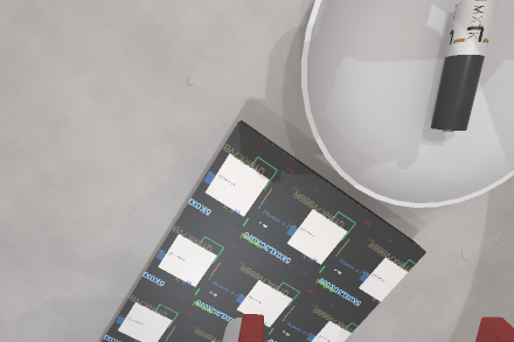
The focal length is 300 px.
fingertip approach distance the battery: 11.1 cm
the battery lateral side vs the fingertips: right
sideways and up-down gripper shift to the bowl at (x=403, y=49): right 4.6 cm, up 11.2 cm
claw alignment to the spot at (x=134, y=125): left 13.1 cm, up 6.6 cm
